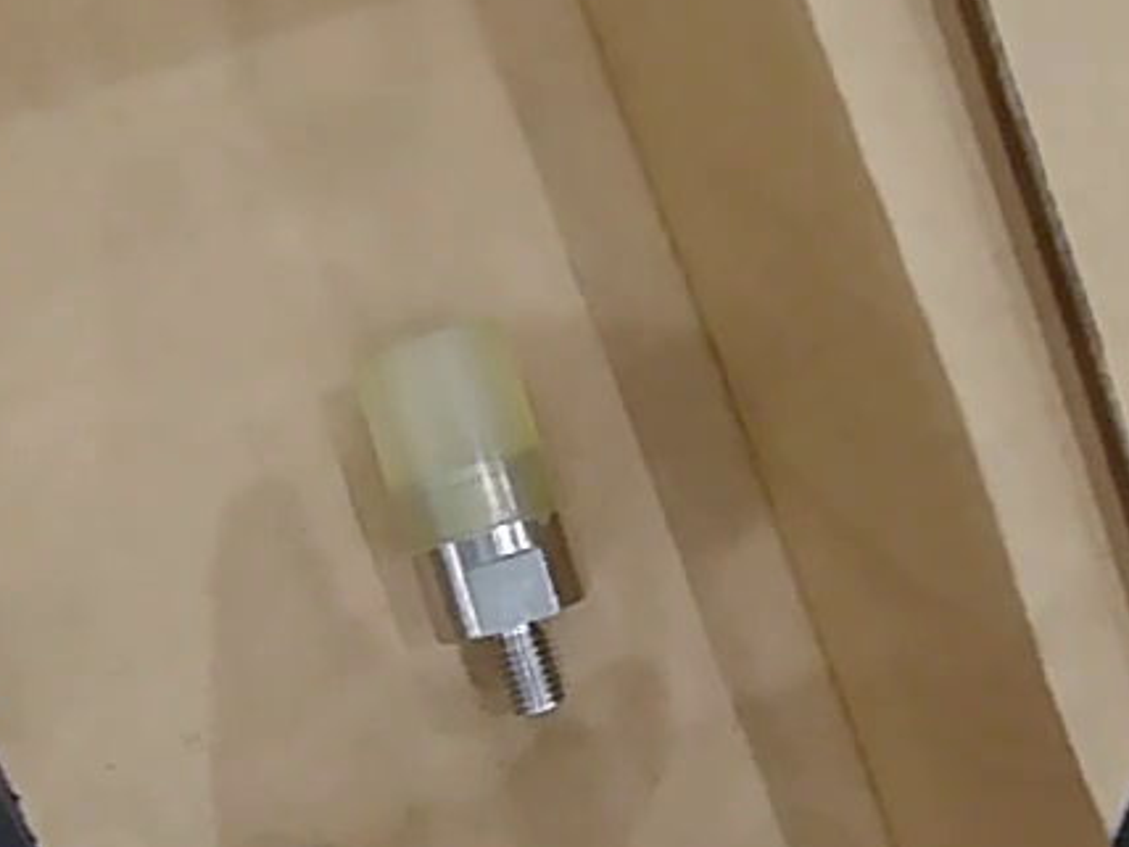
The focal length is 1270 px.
width of the cream-capped bolt? In centimetres, please. -> To grasp the cream-capped bolt, the gripper must open about 2.2 cm.
Let me know the length of the cream-capped bolt. In centimetres, please. -> Along its longest axis, the cream-capped bolt measures 6.2 cm.
how far away is the cream-capped bolt from the camera in this shot
In centimetres, please. -> The camera sees the cream-capped bolt at a depth of 19.2 cm.
